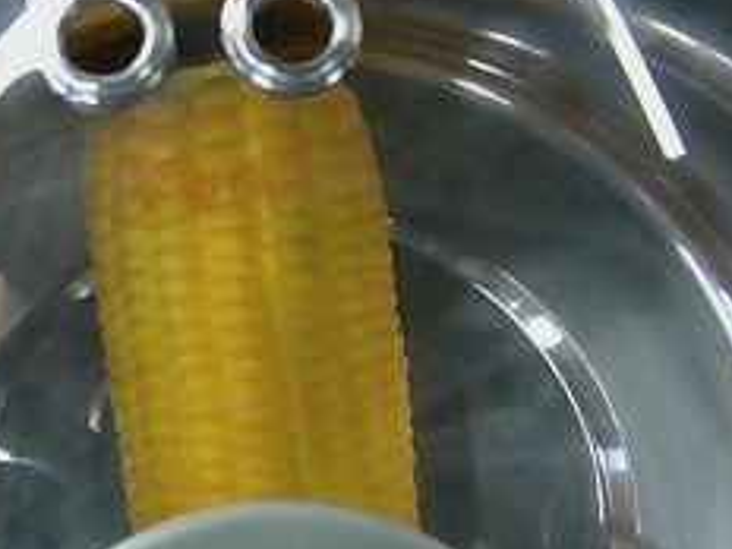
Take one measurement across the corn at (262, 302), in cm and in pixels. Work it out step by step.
True size ≈ 4.9 cm
Edge pixels: (98, 324), (395, 286)
Size in the image = sqrt((395 - 98)^2 + (324 - 286)^2) = 299 px
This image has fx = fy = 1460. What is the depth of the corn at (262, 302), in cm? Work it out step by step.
Depth = focal length * true size / size in the image = 1460 * 4.9 / 299 = 23.9 cm
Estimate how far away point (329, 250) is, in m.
0.23
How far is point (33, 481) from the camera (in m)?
0.29
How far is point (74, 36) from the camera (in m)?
0.22
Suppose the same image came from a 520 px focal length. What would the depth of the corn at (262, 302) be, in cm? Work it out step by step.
Depth = focal length * true size / size in the image = 520 * 4.9 / 299 = 8.5 cm
